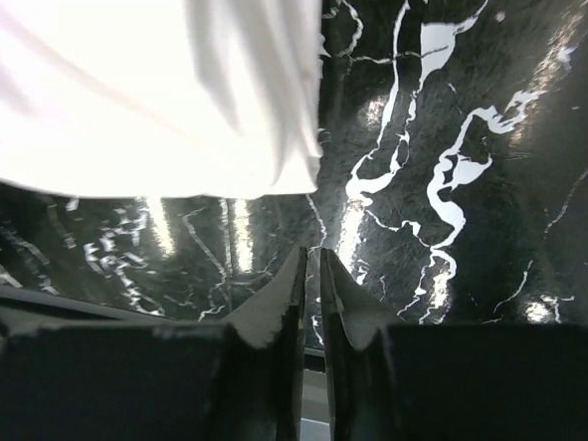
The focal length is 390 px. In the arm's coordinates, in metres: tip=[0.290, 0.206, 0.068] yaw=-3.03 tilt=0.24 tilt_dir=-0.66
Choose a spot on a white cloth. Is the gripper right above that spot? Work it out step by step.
White cloth: pixel (161, 80)
Spot straight below the gripper: (334, 169)
Offset right in the picture ≈ -0.048 m
Offset up in the picture ≈ 0.064 m
Picture right, in the arm's axes = (cos(yaw), sin(yaw)) = (cos(-3.03), sin(-3.03)) = (-0.994, -0.111)
Picture up, in the arm's axes = (-sin(yaw), cos(yaw)) = (0.111, -0.994)
Move = offset right × picture right + offset up × picture up = -0.048 × (-0.994, -0.111) + 0.064 × (0.111, -0.994) = (0.055, -0.058) m
Target = tip + move = (0.290, 0.206) + (0.055, -0.058) = (0.345, 0.148) m
Distance to move = √(0.055² + (-0.058)²) = 0.080 m
Lined up (within 0.02 m)? 0.080 ≥ 0.02, so no
